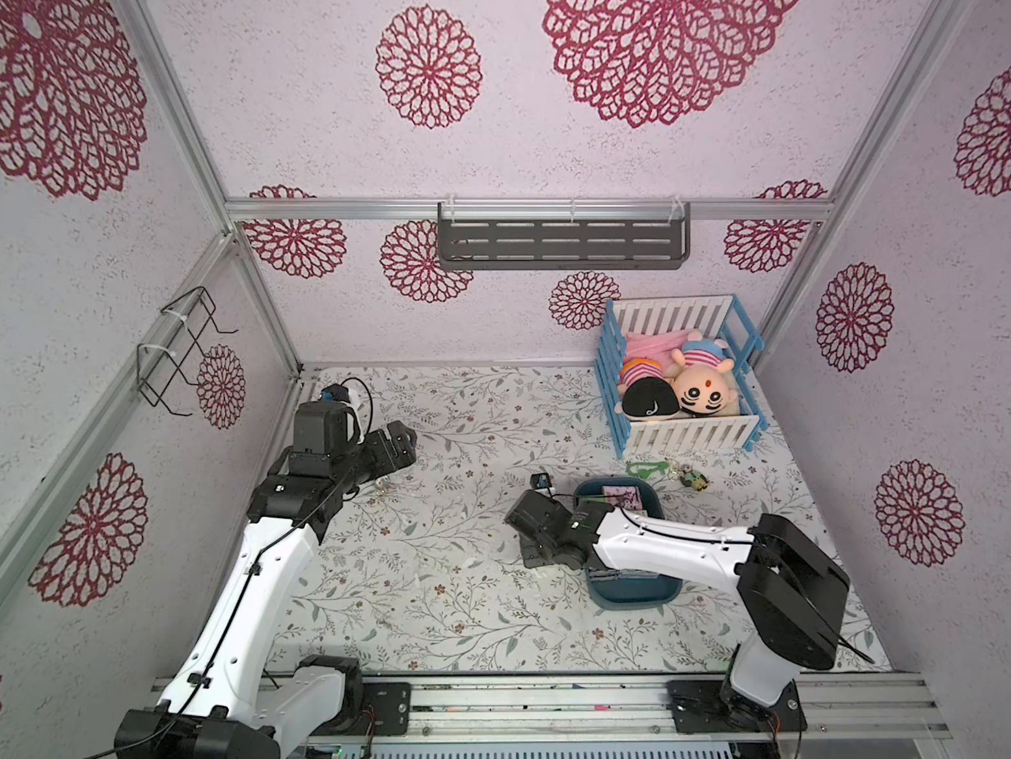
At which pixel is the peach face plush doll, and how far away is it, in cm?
(700, 370), 104.2 cm
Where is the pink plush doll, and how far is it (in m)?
(650, 353), 1.139 m
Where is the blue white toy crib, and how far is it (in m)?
(724, 317), 1.126 m
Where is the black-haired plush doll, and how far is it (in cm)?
(648, 395), 101.6 cm
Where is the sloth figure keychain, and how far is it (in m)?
(695, 480), 1.009 m
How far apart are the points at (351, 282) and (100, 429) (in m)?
0.587
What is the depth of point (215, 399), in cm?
95.7
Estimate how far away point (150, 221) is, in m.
0.773
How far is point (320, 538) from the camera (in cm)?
53.5
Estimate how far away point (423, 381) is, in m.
1.215
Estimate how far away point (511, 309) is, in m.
1.174
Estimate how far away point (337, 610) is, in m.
0.857
